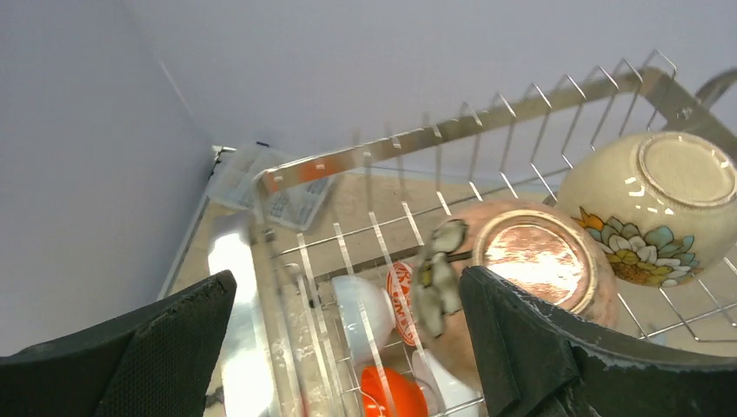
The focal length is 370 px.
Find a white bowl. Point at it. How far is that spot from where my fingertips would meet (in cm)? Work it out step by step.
Where the fingertips would meet: pixel (354, 275), depth ≈ 14.8 cm
White bowl: pixel (354, 288), depth ≈ 47.3 cm
Forward = object depth - fingertip depth = 47.3 - 14.8 = 32.5 cm
Right of the fingertips ≈ -1.8 cm
Down from the fingertips ≈ 7.2 cm
Straight-line distance = sqrt(forward^2 + right^2 + down^2) = sqrt(32.5^2 + (-1.8)^2 + 7.2^2) = 33.3 cm
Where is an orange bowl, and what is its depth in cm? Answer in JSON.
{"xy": [408, 397], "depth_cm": 43.5}
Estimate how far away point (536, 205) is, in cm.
22.8
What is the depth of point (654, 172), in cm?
23.9
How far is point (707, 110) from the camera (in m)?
0.30
